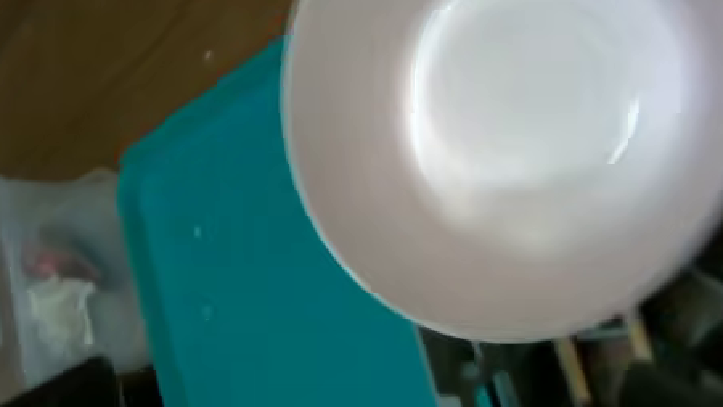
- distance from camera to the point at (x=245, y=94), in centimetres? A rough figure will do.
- Its depth is about 36 cm.
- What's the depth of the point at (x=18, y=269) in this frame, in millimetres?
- Roughly 391 mm from the viewpoint.
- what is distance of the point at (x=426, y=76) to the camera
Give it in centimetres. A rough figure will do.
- Its depth is about 16 cm.
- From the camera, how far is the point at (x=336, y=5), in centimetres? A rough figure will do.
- It's 15 cm away.
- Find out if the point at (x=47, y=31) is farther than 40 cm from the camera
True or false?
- True
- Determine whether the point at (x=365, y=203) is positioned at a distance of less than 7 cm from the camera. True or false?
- False
